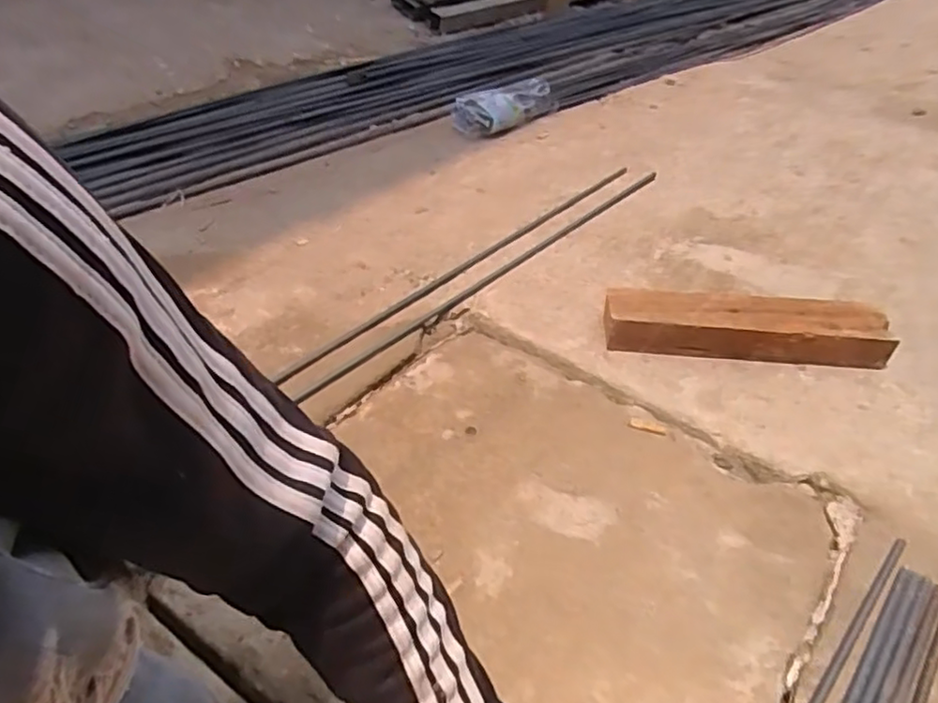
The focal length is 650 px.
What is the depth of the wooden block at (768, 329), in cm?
81.3
